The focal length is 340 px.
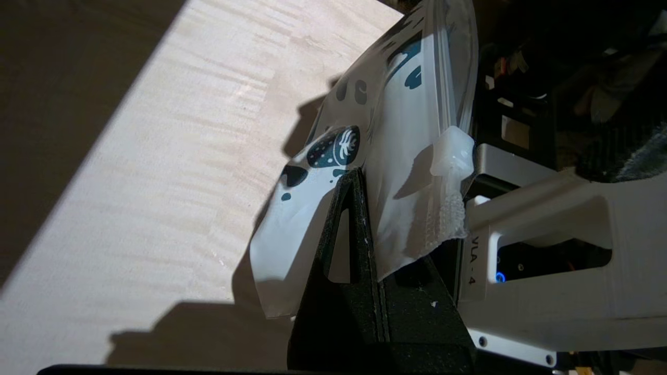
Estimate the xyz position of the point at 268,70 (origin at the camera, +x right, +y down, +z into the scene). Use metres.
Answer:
(-0.051, -0.091, 0.257)

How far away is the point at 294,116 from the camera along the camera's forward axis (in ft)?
0.825

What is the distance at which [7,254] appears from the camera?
167mm

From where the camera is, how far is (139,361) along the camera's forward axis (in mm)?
171

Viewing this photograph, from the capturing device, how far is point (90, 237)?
0.182 m

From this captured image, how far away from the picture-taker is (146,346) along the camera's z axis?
174 millimetres

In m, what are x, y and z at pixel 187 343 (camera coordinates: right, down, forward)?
(-0.080, 0.083, 0.182)

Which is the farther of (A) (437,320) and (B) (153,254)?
(B) (153,254)

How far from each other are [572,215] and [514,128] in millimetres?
262

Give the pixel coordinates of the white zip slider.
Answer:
(452, 151)

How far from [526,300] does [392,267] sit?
1.065ft

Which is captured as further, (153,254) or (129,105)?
(129,105)

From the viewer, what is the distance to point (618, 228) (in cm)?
27.0

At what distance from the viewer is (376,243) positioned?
0.089 meters

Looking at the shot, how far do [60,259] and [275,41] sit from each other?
0.204 meters

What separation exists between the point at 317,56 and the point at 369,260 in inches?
9.14

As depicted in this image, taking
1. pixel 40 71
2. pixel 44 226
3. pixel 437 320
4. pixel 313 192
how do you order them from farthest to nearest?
pixel 40 71 → pixel 44 226 → pixel 313 192 → pixel 437 320

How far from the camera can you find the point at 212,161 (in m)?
0.220
